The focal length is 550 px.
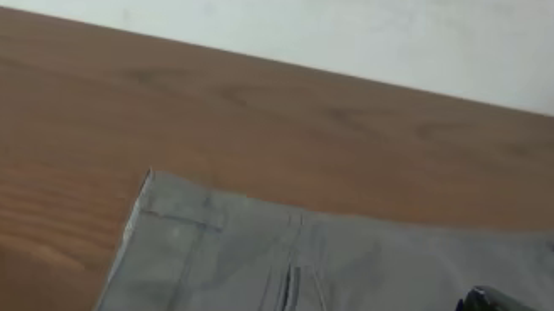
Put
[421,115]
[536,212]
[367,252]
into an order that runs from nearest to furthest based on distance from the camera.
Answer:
[367,252]
[536,212]
[421,115]

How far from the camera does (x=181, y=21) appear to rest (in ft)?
1.881

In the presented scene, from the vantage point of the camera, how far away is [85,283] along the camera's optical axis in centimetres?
29.5

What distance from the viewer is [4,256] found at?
290mm

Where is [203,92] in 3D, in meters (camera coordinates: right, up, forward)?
(-0.070, 0.059, 0.510)

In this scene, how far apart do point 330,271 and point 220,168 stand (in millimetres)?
115

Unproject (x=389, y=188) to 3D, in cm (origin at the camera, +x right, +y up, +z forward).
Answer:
(8.9, -2.6, 46.7)

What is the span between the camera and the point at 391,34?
2.009ft

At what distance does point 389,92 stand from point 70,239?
41.4 centimetres

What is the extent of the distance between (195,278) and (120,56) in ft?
0.922

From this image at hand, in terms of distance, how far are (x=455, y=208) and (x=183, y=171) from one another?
223 millimetres

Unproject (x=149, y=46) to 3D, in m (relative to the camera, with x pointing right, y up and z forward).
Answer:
(-0.133, 0.114, 0.556)

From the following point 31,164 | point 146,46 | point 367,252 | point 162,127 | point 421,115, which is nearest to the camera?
point 31,164

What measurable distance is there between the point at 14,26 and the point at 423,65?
1.451ft

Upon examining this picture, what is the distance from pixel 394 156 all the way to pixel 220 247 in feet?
0.727

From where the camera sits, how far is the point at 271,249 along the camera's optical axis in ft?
1.194

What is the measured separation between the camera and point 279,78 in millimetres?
579

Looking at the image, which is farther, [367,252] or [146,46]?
[146,46]

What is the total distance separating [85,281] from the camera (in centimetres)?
29.5

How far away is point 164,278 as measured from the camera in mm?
315

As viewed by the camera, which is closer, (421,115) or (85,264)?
(85,264)

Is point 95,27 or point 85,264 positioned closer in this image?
point 85,264

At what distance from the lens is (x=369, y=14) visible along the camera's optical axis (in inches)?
23.49
